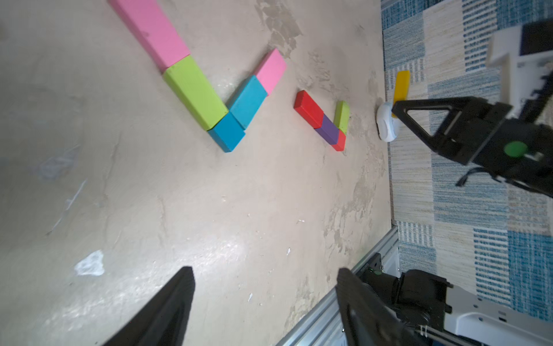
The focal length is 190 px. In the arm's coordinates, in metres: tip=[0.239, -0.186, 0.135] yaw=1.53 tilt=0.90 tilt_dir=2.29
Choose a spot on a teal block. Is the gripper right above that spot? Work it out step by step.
Teal block: pixel (244, 102)
Where the gripper would land: (182, 235)
Error right in the image: about 0.058 m
Error up in the image: about 0.131 m
Image right, in the arm's axes = (cos(yaw), sin(yaw)) = (cos(1.53), sin(1.53)) = (0.041, 0.999)
Image up, in the arm's axes = (-sin(yaw), cos(yaw)) = (-0.999, 0.041)
Move = error right * image right + error up * image up = 0.058 * (0.041, 0.999) + 0.131 * (-0.999, 0.041) = (-0.128, 0.063) m
New position = tip + move = (0.239, -0.186) + (-0.128, 0.063) = (0.111, -0.123) m
Length of the move = sqrt((-0.128)^2 + 0.063^2) = 0.143 m
Lined up (within 0.02 m)? 0.143 >= 0.02, so no
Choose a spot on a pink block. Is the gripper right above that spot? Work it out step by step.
Pink block: pixel (143, 16)
Where the gripper would land: (182, 235)
Error right in the image: about -0.045 m
Error up in the image: about 0.167 m
Image right, in the arm's axes = (cos(yaw), sin(yaw)) = (cos(1.53), sin(1.53)) = (0.041, 0.999)
Image up, in the arm's axes = (-sin(yaw), cos(yaw)) = (-0.999, 0.041)
Move = error right * image right + error up * image up = -0.045 * (0.041, 0.999) + 0.167 * (-0.999, 0.041) = (-0.169, -0.038) m
New position = tip + move = (0.239, -0.186) + (-0.169, -0.038) = (0.070, -0.224) m
Length of the move = sqrt((-0.169)^2 + (-0.038)^2) = 0.173 m
Lined up (within 0.02 m)? 0.173 >= 0.02, so no
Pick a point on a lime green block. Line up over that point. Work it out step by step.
Lime green block: pixel (185, 78)
Where the gripper would land: (182, 235)
Error right in the image: about -0.009 m
Error up in the image: about 0.133 m
Image right, in the arm's axes = (cos(yaw), sin(yaw)) = (cos(1.53), sin(1.53)) = (0.041, 0.999)
Image up, in the arm's axes = (-sin(yaw), cos(yaw)) = (-0.999, 0.041)
Move = error right * image right + error up * image up = -0.009 * (0.041, 0.999) + 0.133 * (-0.999, 0.041) = (-0.133, -0.004) m
New position = tip + move = (0.239, -0.186) + (-0.133, -0.004) = (0.106, -0.190) m
Length of the move = sqrt((-0.133)^2 + (-0.004)^2) = 0.133 m
Lined up already (within 0.02 m)? 0.133 >= 0.02, so no
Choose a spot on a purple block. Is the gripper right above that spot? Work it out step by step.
Purple block: pixel (329, 131)
Where the gripper would land: (182, 235)
Error right in the image: about 0.242 m
Error up in the image: about 0.135 m
Image right, in the arm's axes = (cos(yaw), sin(yaw)) = (cos(1.53), sin(1.53)) = (0.041, 0.999)
Image up, in the arm's axes = (-sin(yaw), cos(yaw)) = (-0.999, 0.041)
Move = error right * image right + error up * image up = 0.242 * (0.041, 0.999) + 0.135 * (-0.999, 0.041) = (-0.125, 0.247) m
New position = tip + move = (0.239, -0.186) + (-0.125, 0.247) = (0.114, 0.061) m
Length of the move = sqrt((-0.125)^2 + 0.247^2) = 0.277 m
Lined up (within 0.02 m)? 0.277 >= 0.02, so no
